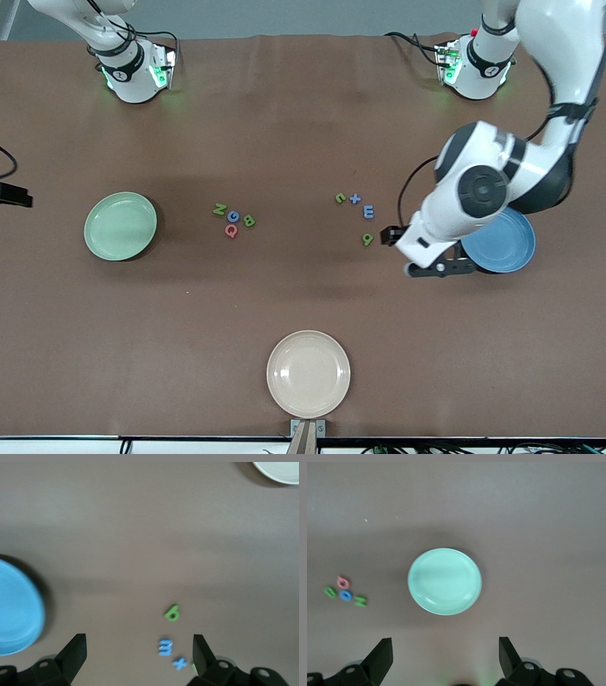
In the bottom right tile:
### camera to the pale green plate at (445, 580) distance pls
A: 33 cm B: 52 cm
B

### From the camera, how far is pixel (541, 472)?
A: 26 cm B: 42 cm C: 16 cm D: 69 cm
B

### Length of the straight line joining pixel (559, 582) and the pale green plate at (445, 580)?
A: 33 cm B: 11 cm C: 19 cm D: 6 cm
A

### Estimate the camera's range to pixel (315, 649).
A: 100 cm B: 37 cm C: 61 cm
C

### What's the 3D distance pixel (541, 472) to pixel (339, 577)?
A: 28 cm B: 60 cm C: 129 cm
B

